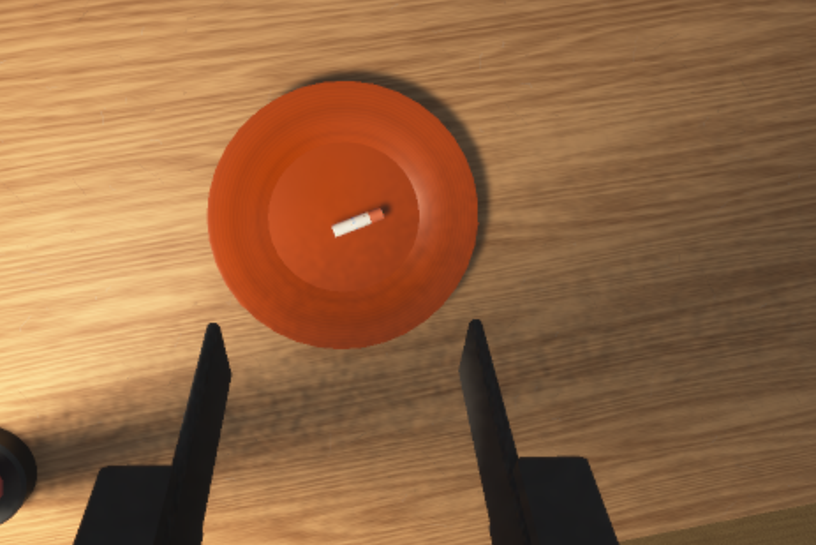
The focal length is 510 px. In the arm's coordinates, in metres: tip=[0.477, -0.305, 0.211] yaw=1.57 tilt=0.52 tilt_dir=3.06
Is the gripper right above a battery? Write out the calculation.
Battery: at (358, 221)
Spot straight below the gripper: (327, 200)
Offset right in the image: about 0.026 m
Offset up in the image: about -0.016 m
Image right, in the arm's axes = (cos(yaw), sin(yaw)) = (cos(1.57), sin(1.57)) = (0.001, 1.000)
Image up, in the arm's axes = (-sin(yaw), cos(yaw)) = (-1.000, 0.001)
Move = offset right * image right + offset up * image up = 0.026 * (0.001, 1.000) + (-0.016) * (-1.000, 0.001) = (0.016, 0.026) m
New position = tip + move = (0.477, -0.305) + (0.016, 0.026) = (0.493, -0.279) m
Length of the move = sqrt(0.016^2 + 0.026^2) = 0.031 m
Lined up (within 0.02 m)? 0.031 >= 0.02, so no
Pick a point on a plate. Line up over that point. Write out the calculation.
Plate: at (328, 182)
Spot straight below the gripper: (327, 200)
Offset right in the image: about 0.001 m
Offset up in the image: about 0.015 m
Image right, in the arm's axes = (cos(yaw), sin(yaw)) = (cos(1.57), sin(1.57)) = (0.001, 1.000)
Image up, in the arm's axes = (-sin(yaw), cos(yaw)) = (-1.000, 0.001)
Move = offset right * image right + offset up * image up = 0.001 * (0.001, 1.000) + 0.015 * (-1.000, 0.001) = (-0.015, 0.001) m
New position = tip + move = (0.477, -0.305) + (-0.015, 0.001) = (0.462, -0.304) m
Length of the move = sqrt((-0.015)^2 + 0.001^2) = 0.015 m
Lined up before the move (within 0.02 m)? 0.015 < 0.02, so yes
